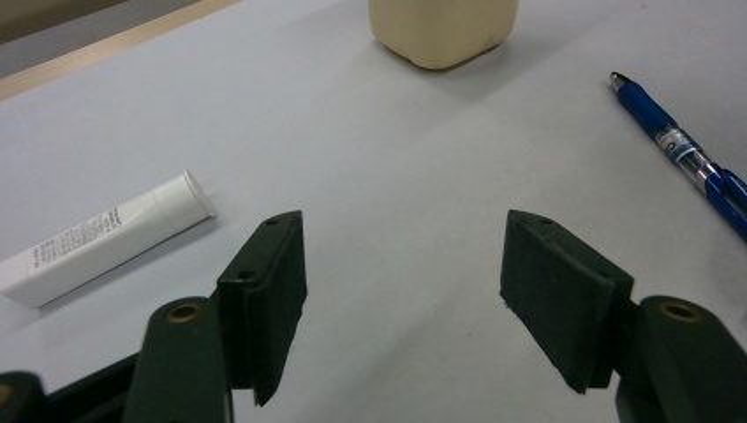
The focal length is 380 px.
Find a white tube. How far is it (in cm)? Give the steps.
Pixel: (55, 267)
Opposite edges: (91, 218), (114, 265)
Size in pixels = √((114 − 91)² + (265 − 218)²) = 52 px
True size ≈ 2.4 cm
Distance from the camera = focal length × true size ÷ size in pixels = 380 × 2.4 ÷ 52 = 17.5 cm
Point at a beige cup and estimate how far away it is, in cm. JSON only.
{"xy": [437, 30], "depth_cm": 22.9}
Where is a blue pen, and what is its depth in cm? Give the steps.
Pixel: (719, 184)
Opposite edges: (673, 162), (695, 142)
Size in pixels = √((695 − 673)² + (162 − 142)²) = 30 px
True size ≈ 1.4 cm
Distance from the camera = focal length × true size ÷ size in pixels = 380 × 1.4 ÷ 30 = 17.7 cm
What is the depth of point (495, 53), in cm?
26.9
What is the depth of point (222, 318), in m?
0.069
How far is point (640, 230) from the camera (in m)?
0.171
